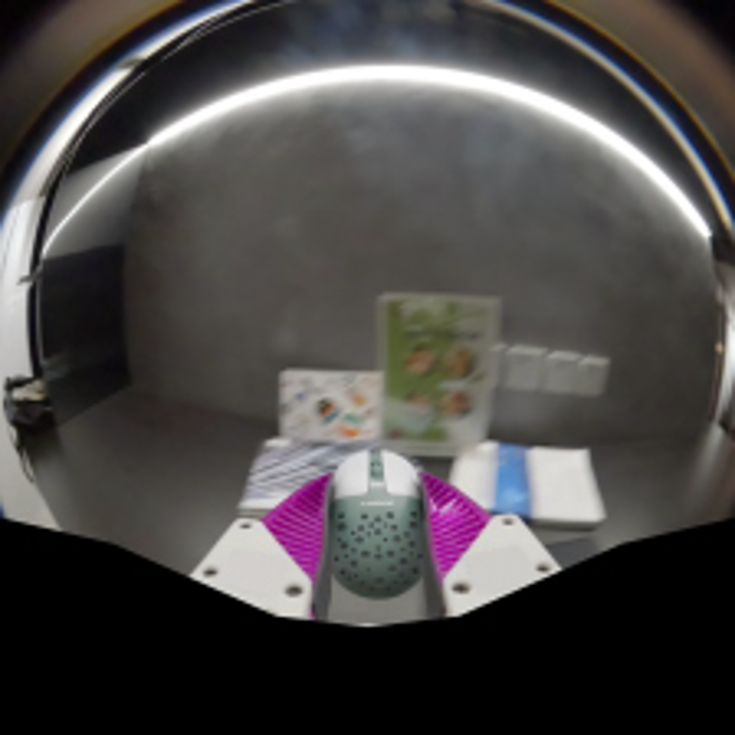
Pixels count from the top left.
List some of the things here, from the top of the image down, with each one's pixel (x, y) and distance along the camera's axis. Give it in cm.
- white wall socket: [497, 356], 56.5 cm
- white wall socket: [523, 369], 56.0 cm
- white wall socket: [562, 369], 54.2 cm
- white wall socket: [592, 372], 52.8 cm
- striped cloth: [280, 467], 48.3 cm
- white and blue packet: [539, 483], 42.2 cm

